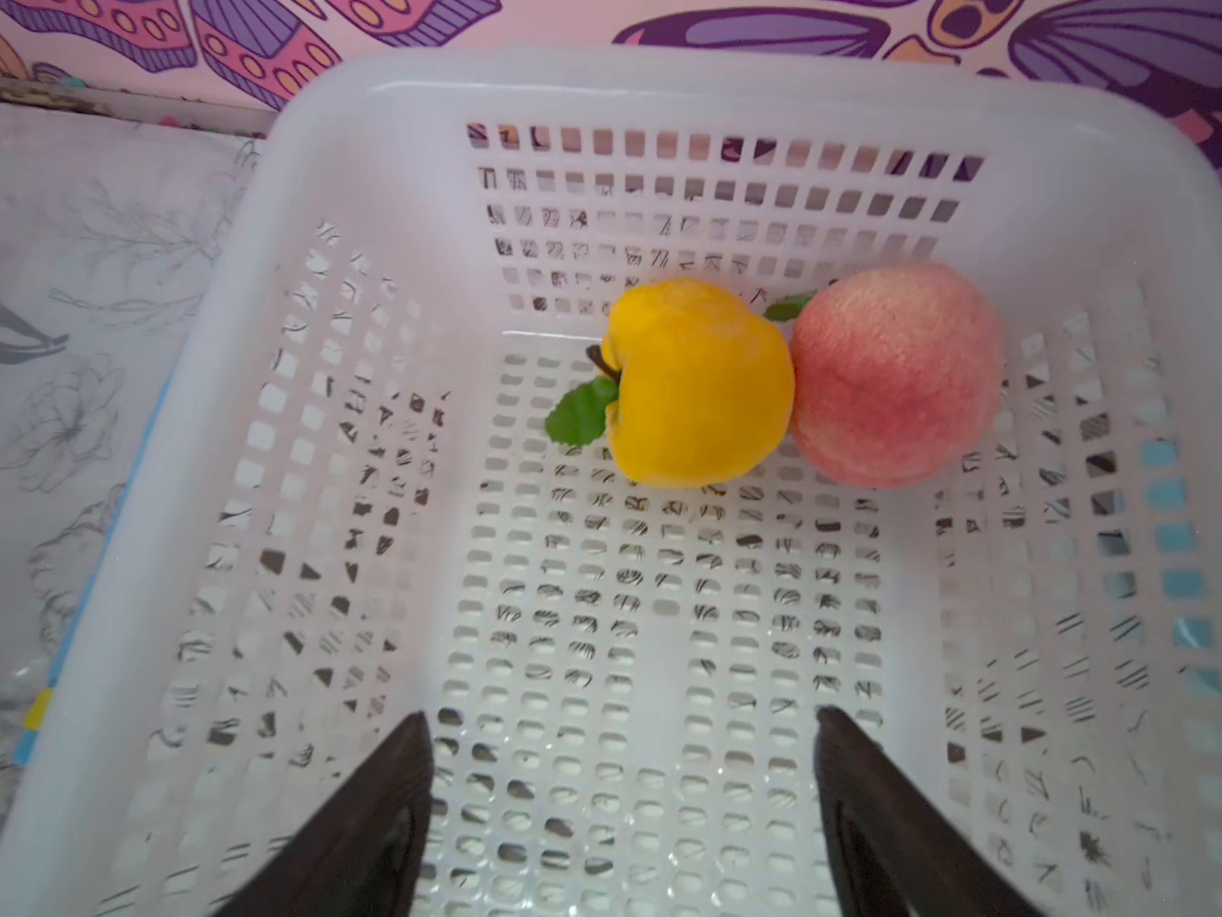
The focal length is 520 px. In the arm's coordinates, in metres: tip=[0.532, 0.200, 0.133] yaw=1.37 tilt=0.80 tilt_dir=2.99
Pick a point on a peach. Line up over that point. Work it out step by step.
Peach: pixel (893, 373)
Going straight down, the gripper lands at: (640, 693)
Offset right in the image ≈ 0.080 m
Offset up in the image ≈ 0.089 m
Image right, in the arm's axes = (cos(yaw), sin(yaw)) = (cos(1.37), sin(1.37)) = (0.199, 0.980)
Image up, in the arm's axes = (-sin(yaw), cos(yaw)) = (-0.980, 0.199)
Move = offset right · image right + offset up · image up = 0.080 · (0.199, 0.980) + 0.089 · (-0.980, 0.199) = (-0.071, 0.096) m
New position = tip + move = (0.532, 0.200) + (-0.071, 0.096) = (0.461, 0.296) m
Distance to move = √((-0.071)² + 0.096²) = 0.119 m
Lined up to begin with (within 0.02 m)? 0.119 ≥ 0.02, so no
